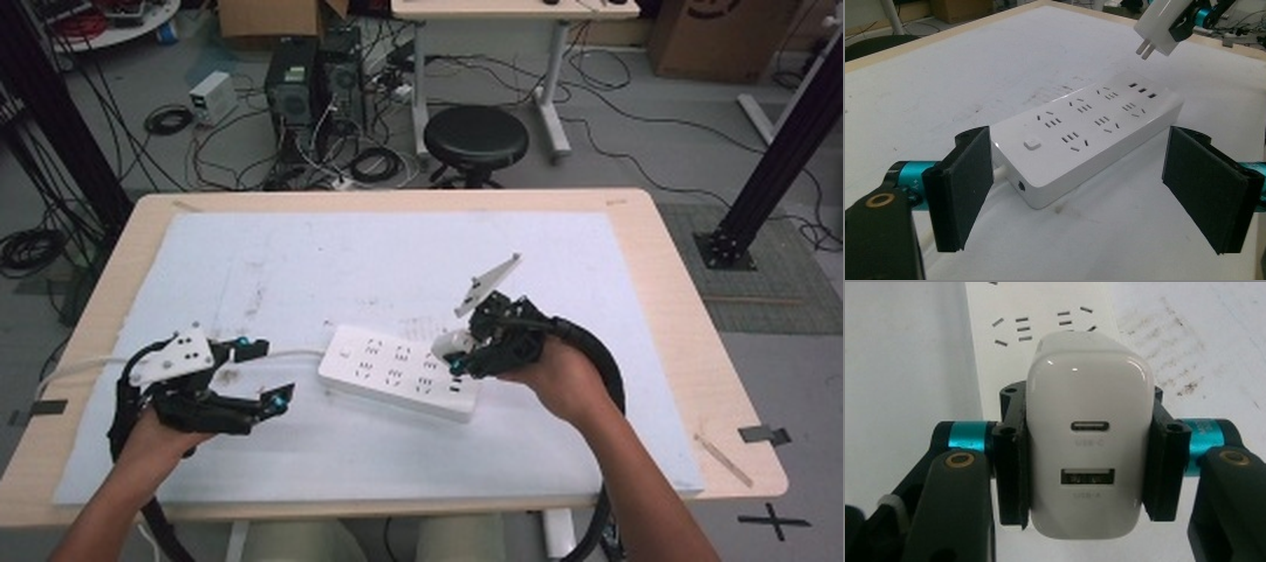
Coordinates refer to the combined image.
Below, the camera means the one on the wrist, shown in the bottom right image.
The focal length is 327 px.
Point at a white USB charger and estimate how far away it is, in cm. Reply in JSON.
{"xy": [1090, 449], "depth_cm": 8.4}
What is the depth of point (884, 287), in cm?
22.8
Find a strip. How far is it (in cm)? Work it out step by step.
Location: (1034, 297)
Endpoints: (973, 333), (1111, 315)
Apparent size = √((1111 - 973)² + (333 - 315)²) = 139 px
Actual size ≈ 8.3 cm
Depth = focal length · actual size / apparent size = 327 · 8.3 / 139 = 19.5 cm
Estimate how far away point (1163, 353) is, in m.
0.223
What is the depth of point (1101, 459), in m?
0.085
